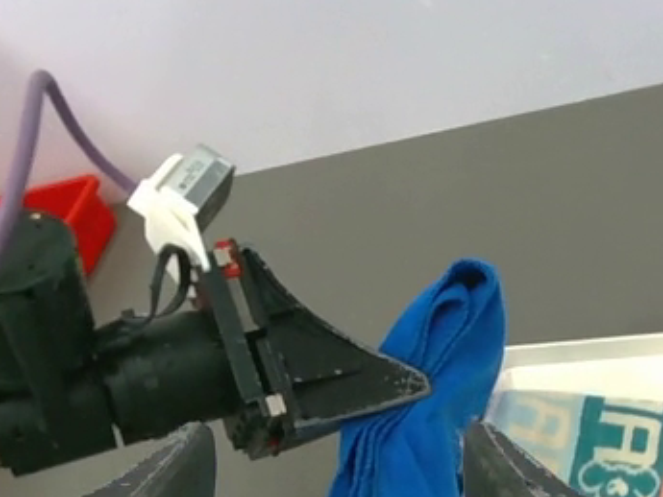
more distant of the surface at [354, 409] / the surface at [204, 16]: the surface at [204, 16]
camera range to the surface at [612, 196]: 74.2 centimetres
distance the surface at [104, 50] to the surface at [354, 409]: 73.6 centimetres
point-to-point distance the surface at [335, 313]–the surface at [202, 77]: 36.7 centimetres
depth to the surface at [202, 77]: 96.2 centimetres
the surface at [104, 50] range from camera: 96.5 centimetres
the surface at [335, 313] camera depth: 78.6 centimetres
